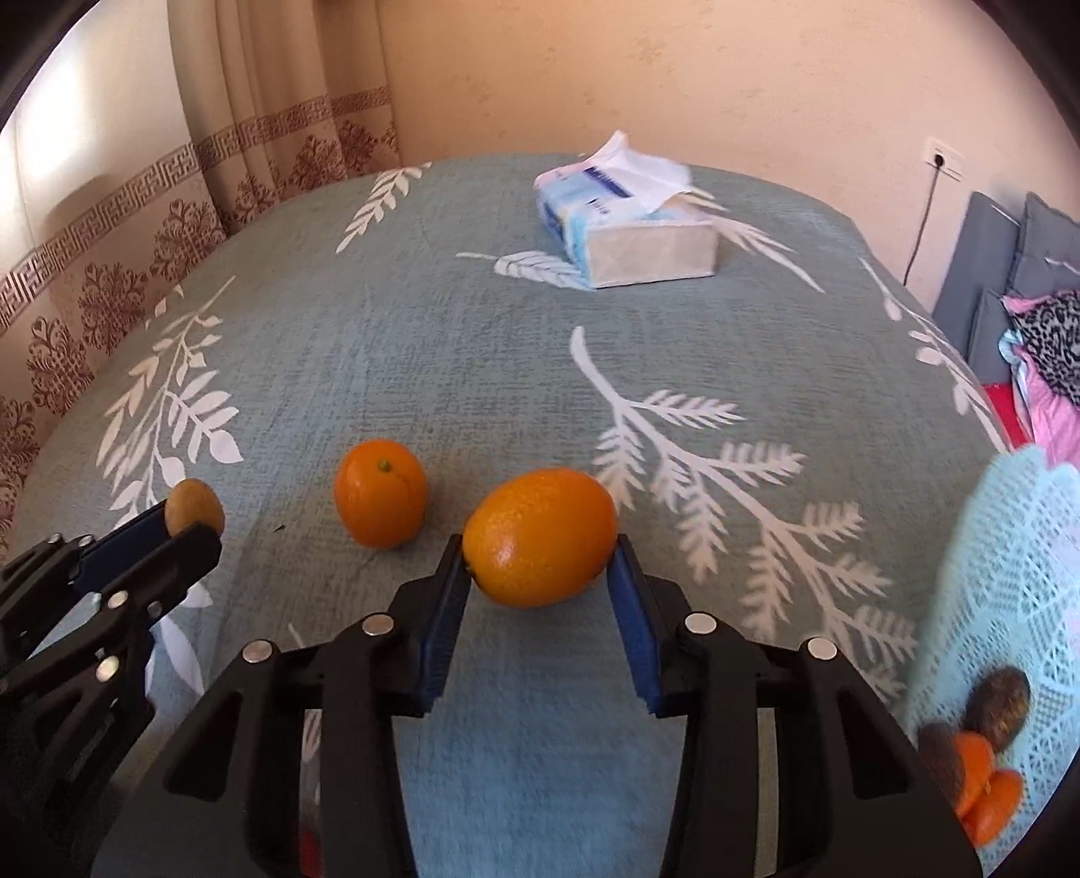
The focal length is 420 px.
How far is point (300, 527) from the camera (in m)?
0.15
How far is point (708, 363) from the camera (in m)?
0.20
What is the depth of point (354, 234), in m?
0.33
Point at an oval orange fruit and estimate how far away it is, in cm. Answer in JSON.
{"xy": [541, 535], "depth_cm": 9.9}
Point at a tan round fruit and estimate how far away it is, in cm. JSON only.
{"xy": [193, 501], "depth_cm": 11.1}
